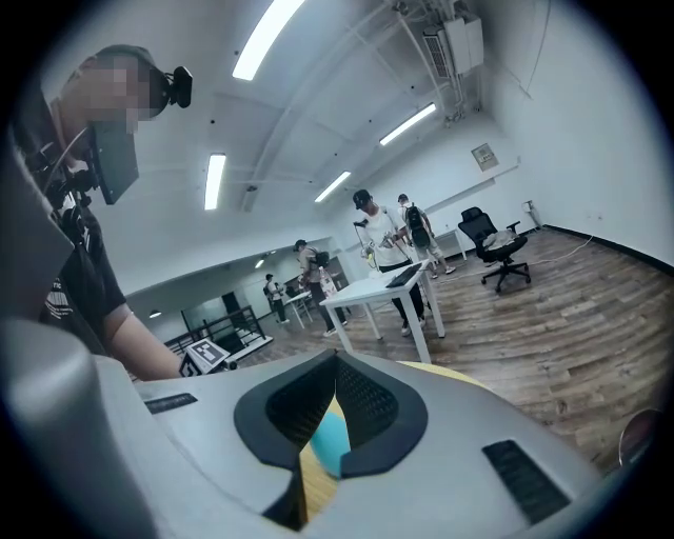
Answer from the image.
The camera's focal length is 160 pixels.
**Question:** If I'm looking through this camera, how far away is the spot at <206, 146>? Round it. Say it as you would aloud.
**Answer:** seven feet

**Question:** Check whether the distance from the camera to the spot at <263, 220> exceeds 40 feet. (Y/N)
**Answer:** N

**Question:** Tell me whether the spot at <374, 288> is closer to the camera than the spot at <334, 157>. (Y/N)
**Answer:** Y

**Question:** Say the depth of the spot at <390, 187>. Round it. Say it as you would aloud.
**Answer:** fourteen feet

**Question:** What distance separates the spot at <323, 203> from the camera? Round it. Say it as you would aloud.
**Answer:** twenty feet

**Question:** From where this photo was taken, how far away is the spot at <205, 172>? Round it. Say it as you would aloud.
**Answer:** eight feet

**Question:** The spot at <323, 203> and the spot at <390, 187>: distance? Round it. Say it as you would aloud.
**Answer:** nine feet

